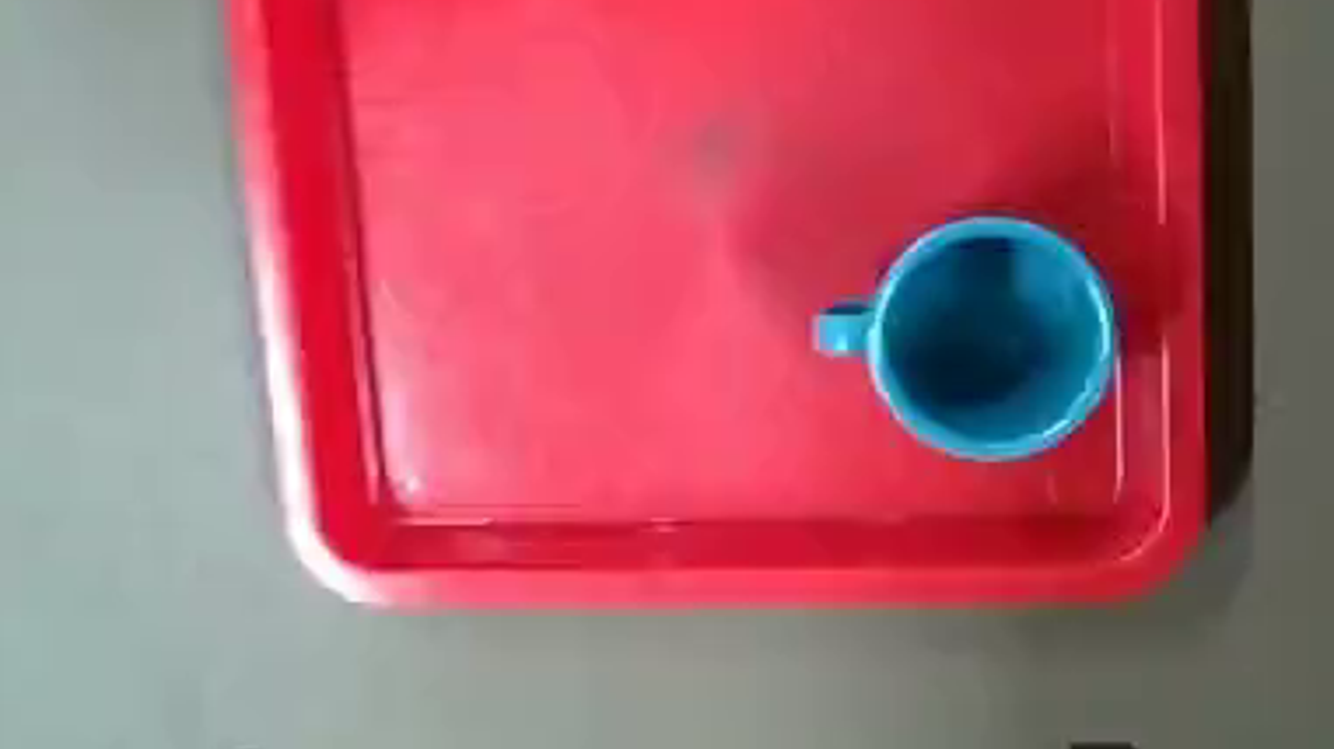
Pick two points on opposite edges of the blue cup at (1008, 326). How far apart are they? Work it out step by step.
Actual span ≈ 7.8 cm
Endpoints: (894, 415), (1091, 263)
Span in the image = sqrt((1091 - 894)^2 + (415 - 263)^2) = 249 px
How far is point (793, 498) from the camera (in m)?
0.51
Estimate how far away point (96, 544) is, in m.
0.55
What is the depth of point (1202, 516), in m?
0.46
